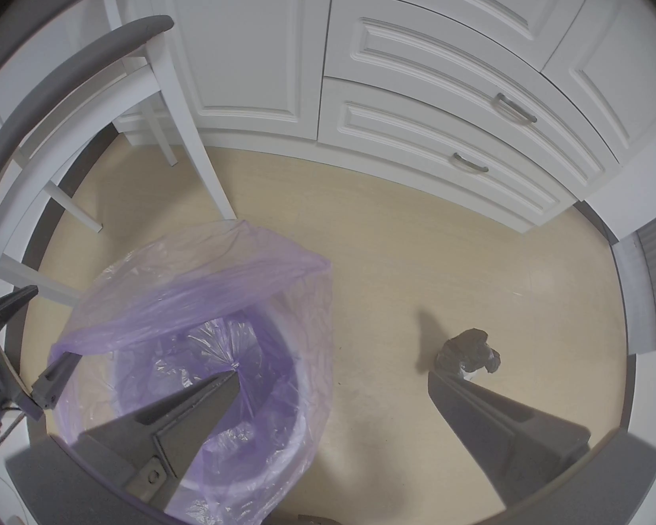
range to the surface at (320,215)	52.1 centimeters.
camera-to-surface at (472,230) distance	56.4 centimeters.
the surface at (351,395) z distance from camera	36.8 centimeters.
distance camera to the surface at (330,263)	47.3 centimeters.
the surface at (496,296) depth from viewpoint	48.9 centimeters.
Euclidean the surface at (330,263)–the surface at (472,230)	47.0 centimeters.
more distant: the surface at (155,197) or the surface at (282,103)	The surface at (155,197).
